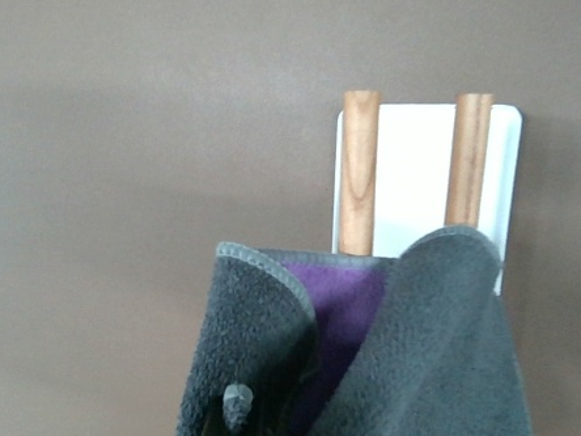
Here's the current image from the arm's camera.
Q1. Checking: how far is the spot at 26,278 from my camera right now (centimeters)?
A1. 43.5 centimetres

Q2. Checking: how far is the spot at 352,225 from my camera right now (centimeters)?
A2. 20.9 centimetres

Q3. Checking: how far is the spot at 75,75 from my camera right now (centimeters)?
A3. 38.6 centimetres

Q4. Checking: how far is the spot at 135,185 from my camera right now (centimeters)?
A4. 38.6 centimetres

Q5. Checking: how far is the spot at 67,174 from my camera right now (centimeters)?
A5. 40.3 centimetres

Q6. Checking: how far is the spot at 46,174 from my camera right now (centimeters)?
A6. 41.0 centimetres

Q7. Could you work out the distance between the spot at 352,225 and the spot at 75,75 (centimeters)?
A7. 28.2 centimetres

